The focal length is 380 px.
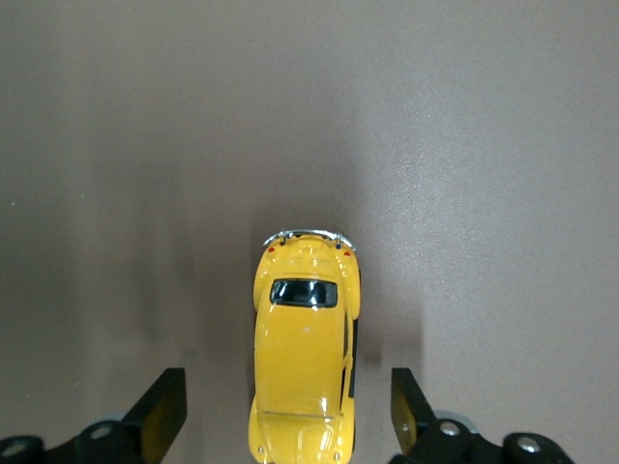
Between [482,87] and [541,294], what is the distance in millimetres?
97

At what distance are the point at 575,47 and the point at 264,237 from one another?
15.8 cm

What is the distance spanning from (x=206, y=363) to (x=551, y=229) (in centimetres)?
17.3

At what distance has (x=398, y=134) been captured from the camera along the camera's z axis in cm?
16.7

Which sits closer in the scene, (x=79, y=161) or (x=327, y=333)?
(x=327, y=333)

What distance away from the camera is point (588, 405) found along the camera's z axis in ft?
0.565

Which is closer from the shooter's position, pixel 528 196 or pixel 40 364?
pixel 528 196

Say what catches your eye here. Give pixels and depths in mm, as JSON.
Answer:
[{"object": "car", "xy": [302, 330], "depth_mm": 142}]

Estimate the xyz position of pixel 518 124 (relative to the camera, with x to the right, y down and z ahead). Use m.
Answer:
(0.091, -0.049, 0.163)

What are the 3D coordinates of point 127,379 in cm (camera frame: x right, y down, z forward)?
(-9.3, 7.2, 18.7)

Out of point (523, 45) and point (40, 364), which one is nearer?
point (523, 45)

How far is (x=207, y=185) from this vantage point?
0.575 feet

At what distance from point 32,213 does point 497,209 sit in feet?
0.725

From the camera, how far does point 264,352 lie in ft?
0.469

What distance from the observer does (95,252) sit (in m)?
0.182

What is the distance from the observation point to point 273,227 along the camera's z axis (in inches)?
6.88

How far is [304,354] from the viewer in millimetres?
141

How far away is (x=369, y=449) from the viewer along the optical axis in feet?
0.595
